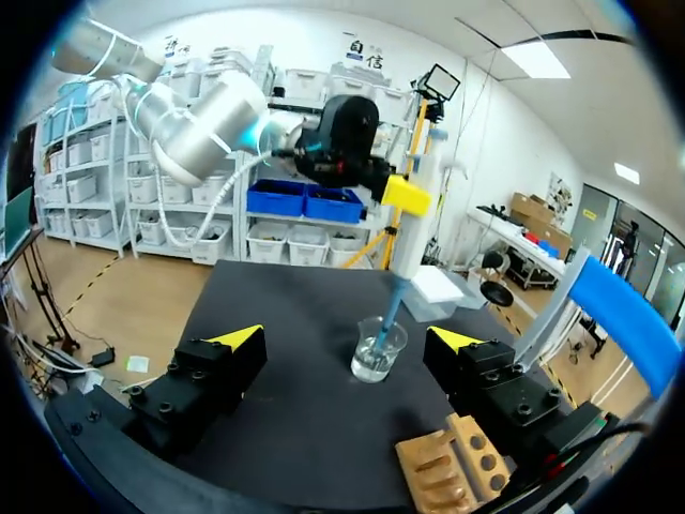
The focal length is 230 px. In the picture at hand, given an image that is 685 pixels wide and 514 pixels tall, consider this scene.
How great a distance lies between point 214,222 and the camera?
173.3cm

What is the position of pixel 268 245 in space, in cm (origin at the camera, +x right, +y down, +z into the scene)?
(-59.8, -3.3, 164.2)

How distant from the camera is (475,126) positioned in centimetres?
209.1

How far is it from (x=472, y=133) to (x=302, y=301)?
2748 mm

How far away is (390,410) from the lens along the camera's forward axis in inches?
9.74

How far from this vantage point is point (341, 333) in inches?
14.80

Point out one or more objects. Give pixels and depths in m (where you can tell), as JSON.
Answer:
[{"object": "glass beaker", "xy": [377, 351]}, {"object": "pipette", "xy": [412, 241], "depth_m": 0.206}]

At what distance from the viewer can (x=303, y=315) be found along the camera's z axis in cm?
40.2

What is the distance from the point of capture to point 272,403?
0.230 m

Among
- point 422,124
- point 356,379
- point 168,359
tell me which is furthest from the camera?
point 422,124

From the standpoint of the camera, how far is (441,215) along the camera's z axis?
2506mm

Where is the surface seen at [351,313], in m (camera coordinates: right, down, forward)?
(0.009, 0.124, 0.431)

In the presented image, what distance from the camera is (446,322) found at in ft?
1.446

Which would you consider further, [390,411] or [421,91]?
[421,91]

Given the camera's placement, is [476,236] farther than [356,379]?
Yes

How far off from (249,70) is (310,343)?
6.495 feet

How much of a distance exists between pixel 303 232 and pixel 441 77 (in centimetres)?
169.5

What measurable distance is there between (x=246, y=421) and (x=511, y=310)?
2.664 m
